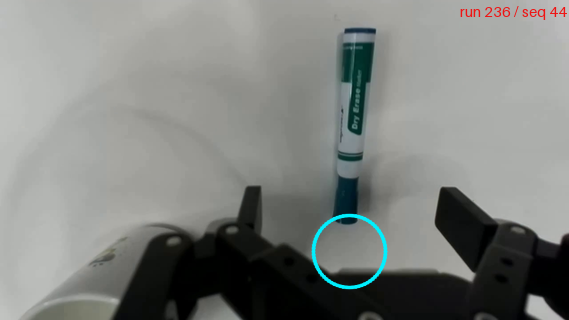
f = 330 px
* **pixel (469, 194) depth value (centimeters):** 24
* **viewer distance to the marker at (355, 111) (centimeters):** 19
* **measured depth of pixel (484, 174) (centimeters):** 23
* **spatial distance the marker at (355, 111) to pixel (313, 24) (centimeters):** 6
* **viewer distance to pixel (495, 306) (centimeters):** 7
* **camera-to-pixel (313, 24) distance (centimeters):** 20
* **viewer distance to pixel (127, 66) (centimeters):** 20
